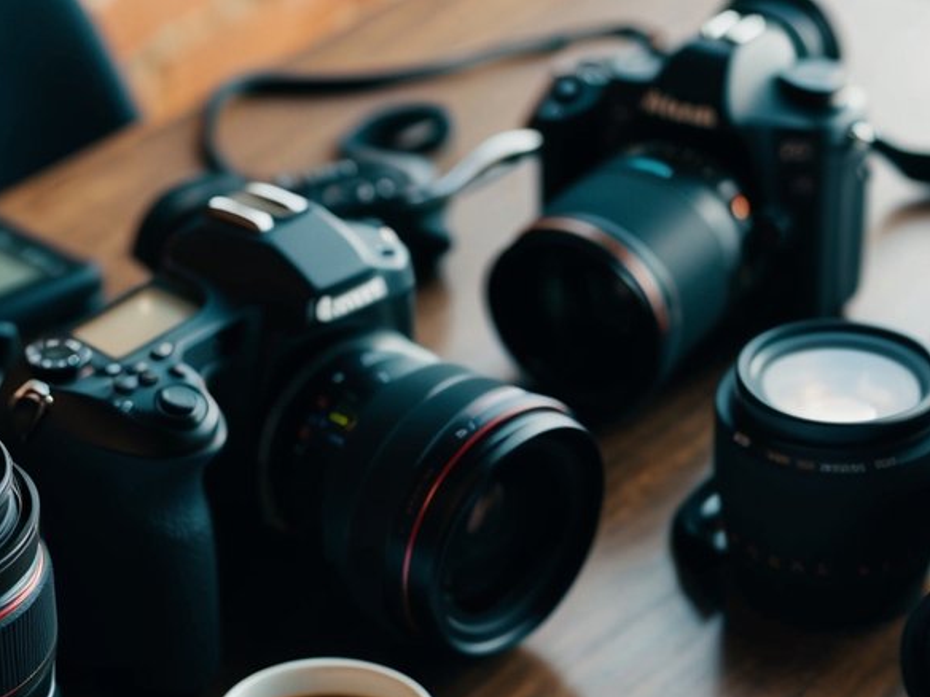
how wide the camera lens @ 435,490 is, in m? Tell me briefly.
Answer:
The camera lens @ 435,490 measures 0.083 meters across.
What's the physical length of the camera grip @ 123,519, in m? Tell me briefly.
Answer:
A ruler laid along the camera grip @ 123,519 would read about 0.107 meters.
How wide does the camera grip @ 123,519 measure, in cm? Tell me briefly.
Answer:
From the image, the width of the camera grip @ 123,519 is estimated at 4.9 centimeters.
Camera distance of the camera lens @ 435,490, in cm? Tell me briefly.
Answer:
The range from the camera to the camera lens @ 435,490 is 106.2 centimeters.
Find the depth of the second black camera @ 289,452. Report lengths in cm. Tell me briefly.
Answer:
Seen from the camera, the second black camera @ 289,452 lies at a depth of 111.1 centimeters.
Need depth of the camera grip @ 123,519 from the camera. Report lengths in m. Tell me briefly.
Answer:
The range from the camera to the camera grip @ 123,519 is 1.046 meters.
